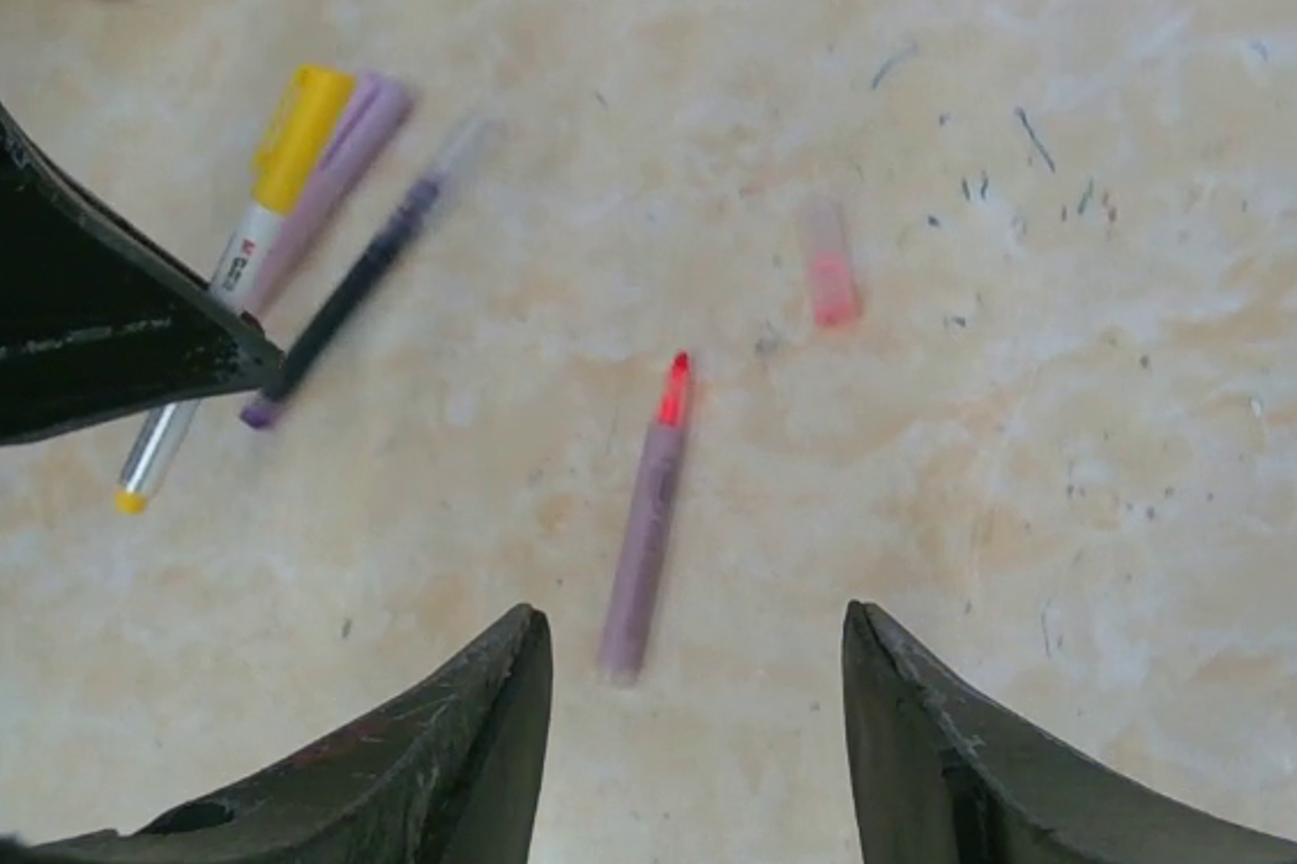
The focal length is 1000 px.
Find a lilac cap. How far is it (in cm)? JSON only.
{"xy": [381, 100], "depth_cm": 37.5}
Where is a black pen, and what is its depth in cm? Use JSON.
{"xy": [408, 220], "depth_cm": 36.5}
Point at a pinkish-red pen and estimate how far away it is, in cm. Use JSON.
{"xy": [639, 570], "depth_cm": 30.2}
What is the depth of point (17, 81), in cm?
46.9
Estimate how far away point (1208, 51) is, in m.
0.291
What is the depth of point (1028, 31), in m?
0.311
